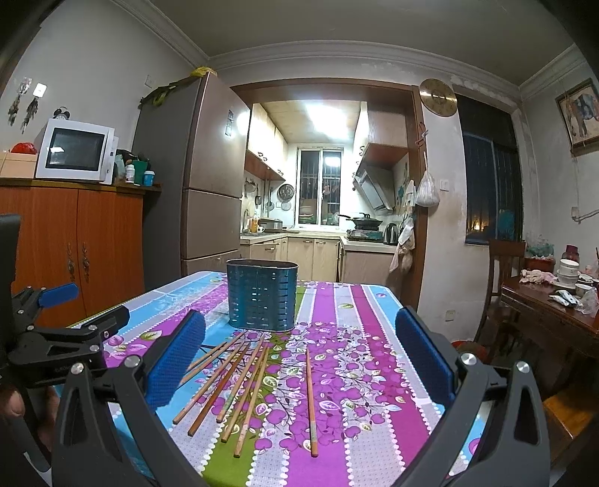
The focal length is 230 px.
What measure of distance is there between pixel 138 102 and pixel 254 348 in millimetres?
1695

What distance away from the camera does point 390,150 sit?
182.0 centimetres

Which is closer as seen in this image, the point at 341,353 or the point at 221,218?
the point at 341,353

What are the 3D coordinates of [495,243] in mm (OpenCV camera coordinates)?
(1570, -37, 1357)

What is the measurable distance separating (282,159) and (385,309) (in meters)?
3.19

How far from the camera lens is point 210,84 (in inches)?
37.54

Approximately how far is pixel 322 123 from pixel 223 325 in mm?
3015

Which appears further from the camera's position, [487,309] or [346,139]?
[346,139]

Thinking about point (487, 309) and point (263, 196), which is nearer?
point (487, 309)

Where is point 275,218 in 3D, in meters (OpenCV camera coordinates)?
(-0.415, -0.487, 3.794)

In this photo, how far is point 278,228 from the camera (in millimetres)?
3354

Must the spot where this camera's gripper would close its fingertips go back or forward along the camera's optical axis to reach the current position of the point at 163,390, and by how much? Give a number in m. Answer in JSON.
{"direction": "back", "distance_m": 0.062}

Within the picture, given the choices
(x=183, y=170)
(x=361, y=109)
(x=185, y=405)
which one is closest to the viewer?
(x=185, y=405)

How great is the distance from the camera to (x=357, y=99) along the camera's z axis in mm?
1638

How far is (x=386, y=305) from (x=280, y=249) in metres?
2.43

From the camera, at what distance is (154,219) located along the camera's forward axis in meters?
1.06

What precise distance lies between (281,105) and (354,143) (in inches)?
51.56

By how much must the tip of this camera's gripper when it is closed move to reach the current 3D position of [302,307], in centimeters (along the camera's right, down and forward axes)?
(0.3, 12.4, 47.8)

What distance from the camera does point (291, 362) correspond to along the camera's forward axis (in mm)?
352

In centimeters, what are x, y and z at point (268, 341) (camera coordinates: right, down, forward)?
(-6.1, 18.2, 41.7)

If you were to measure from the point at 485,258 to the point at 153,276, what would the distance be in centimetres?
231.9

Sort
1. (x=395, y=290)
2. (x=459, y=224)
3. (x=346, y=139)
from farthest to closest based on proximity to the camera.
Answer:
(x=346, y=139) > (x=395, y=290) > (x=459, y=224)

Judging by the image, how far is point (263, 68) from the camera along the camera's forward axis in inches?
59.41

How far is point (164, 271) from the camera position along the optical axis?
3.495 feet

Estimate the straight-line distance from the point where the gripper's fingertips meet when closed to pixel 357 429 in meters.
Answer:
0.20

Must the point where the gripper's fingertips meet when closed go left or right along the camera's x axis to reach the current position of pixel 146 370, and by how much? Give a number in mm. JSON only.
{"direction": "left", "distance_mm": 60}

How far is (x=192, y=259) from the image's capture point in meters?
1.06
